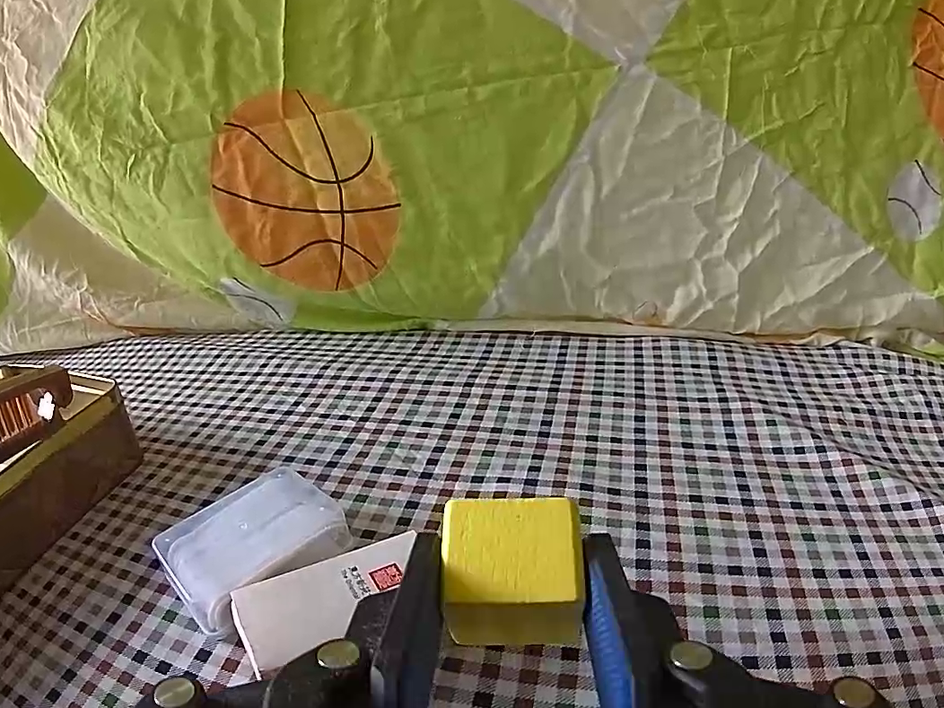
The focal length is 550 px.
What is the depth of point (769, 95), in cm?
31.2
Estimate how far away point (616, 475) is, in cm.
27.5
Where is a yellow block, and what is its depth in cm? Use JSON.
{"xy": [514, 589], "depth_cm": 10.3}
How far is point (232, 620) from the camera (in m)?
0.177
